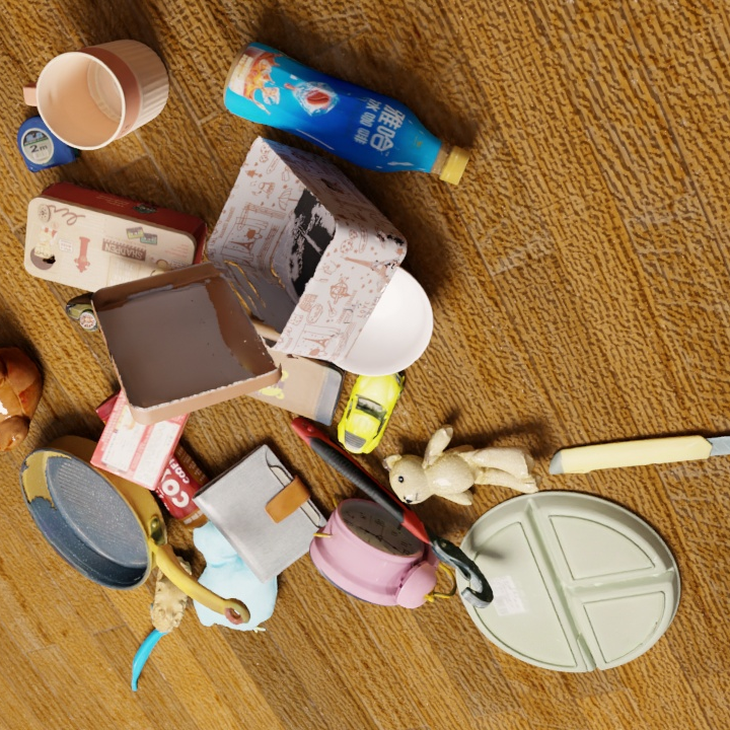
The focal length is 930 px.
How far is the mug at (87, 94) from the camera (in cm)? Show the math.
Edges: (44, 122), (161, 59)
Physical span ≈ 12.1 cm
Span in the image = sqrt((161 - 44)^2 + (122 - 59)^2) = 133 px
Depth = focal length * physical span / span in the image = 930 * 12.1 / 133 = 84.6 cm
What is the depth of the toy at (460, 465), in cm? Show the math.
Edges: (390, 482), (531, 454)
Physical span ≈ 14.4 cm
Span in the image = sqrt((531 - 390)^2 + (482 - 454)^2) = 144 px
Depth = focal length * physical span / span in the image = 930 * 14.4 / 144 = 93.0 cm
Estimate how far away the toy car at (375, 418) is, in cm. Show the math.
Edges: (383, 375), (352, 453)
Physical span ≈ 8.5 cm
Span in the image = sqrt((383 - 352)^2 + (453 - 375)^2) = 84 px
Depth = focal length * physical span / span in the image = 930 * 8.5 / 84 = 94.1 cm
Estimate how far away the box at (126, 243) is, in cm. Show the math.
Edges: (27, 216), (201, 261)
Physical span ≈ 18.1 cm
Span in the image = sqrt((201 - 27)^2 + (261 - 216)^2) = 180 px
Depth = focal length * physical span / span in the image = 930 * 18.1 / 180 = 93.5 cm
